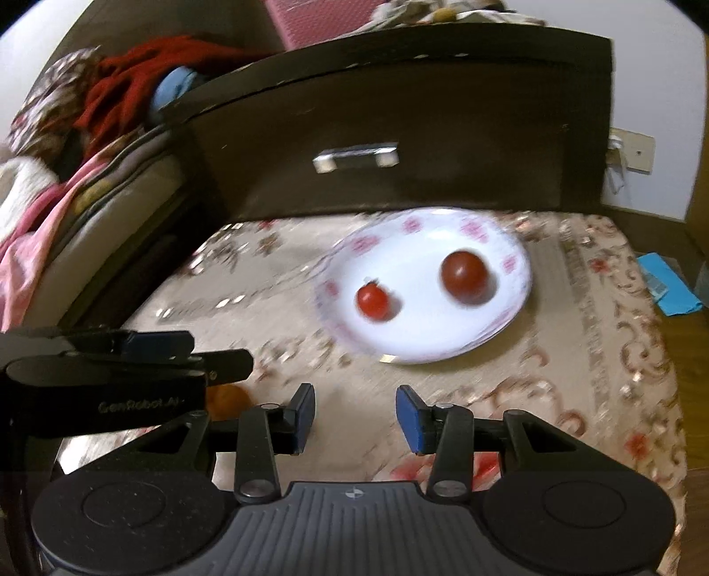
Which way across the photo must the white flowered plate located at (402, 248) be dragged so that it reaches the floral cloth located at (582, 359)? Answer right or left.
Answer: right
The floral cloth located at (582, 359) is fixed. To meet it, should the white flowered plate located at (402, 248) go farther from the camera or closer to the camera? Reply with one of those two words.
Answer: closer
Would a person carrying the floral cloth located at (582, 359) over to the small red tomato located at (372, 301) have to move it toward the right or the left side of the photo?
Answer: left
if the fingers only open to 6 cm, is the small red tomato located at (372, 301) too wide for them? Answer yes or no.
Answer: no
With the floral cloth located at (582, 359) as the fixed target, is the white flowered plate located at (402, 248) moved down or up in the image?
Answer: down
